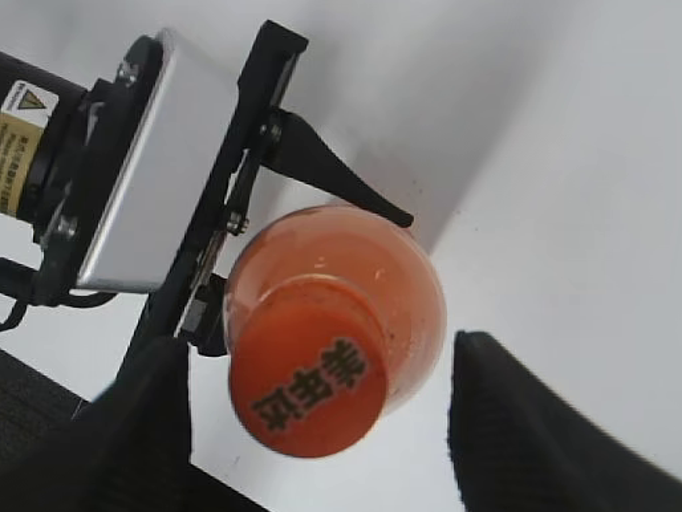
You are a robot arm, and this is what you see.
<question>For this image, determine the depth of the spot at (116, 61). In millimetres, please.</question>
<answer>Approximately 364 millimetres.</answer>
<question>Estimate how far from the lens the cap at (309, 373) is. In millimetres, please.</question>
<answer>Roughly 114 millimetres.</answer>
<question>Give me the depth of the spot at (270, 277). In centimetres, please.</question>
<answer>Looks like 15.6 centimetres.</answer>
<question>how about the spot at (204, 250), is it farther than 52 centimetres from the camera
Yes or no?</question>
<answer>no</answer>
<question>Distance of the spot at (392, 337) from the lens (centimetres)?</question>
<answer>Around 13.7 centimetres.</answer>
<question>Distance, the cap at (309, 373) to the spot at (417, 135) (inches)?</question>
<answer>Around 10.0 inches, point to point.</answer>
